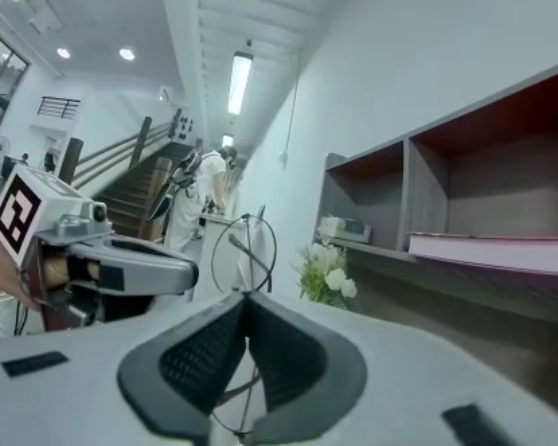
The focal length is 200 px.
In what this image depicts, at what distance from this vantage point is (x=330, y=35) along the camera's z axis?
1.054 m

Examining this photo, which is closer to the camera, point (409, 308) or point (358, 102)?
point (409, 308)

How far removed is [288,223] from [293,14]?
1922mm

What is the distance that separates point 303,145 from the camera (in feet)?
4.324

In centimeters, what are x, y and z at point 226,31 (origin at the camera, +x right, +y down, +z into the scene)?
(-49.8, -205.1, 154.7)

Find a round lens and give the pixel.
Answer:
[246,251]

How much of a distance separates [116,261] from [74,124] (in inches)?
139.19

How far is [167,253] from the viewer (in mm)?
173

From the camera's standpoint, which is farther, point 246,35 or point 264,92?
point 264,92

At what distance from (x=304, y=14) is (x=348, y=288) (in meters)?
2.214

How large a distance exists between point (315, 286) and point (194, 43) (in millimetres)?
2540

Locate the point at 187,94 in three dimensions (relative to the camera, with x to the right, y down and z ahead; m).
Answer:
(-1.385, -1.984, 2.530)

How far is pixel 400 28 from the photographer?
47.7 centimetres

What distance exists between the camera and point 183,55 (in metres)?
1.685

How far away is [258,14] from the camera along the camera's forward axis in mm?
1327

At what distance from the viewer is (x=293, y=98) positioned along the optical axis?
5.664 ft

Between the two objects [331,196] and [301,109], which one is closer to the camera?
[331,196]

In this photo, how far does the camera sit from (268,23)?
1.435m
